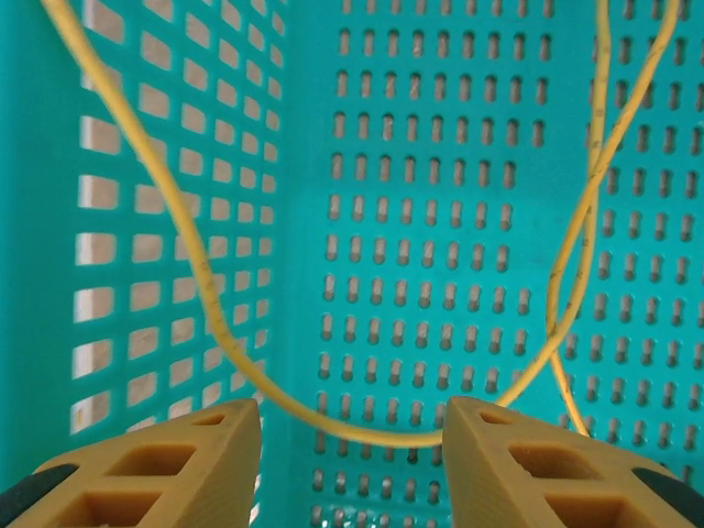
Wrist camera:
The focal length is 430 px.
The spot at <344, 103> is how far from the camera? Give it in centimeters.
16.0 cm
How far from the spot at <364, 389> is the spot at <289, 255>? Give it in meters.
0.058 m
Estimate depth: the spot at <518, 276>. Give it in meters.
0.159 m
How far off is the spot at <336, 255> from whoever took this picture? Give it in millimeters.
165 mm
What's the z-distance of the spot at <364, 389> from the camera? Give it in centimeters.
16.5 cm
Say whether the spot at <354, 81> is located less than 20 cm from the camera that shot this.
Yes
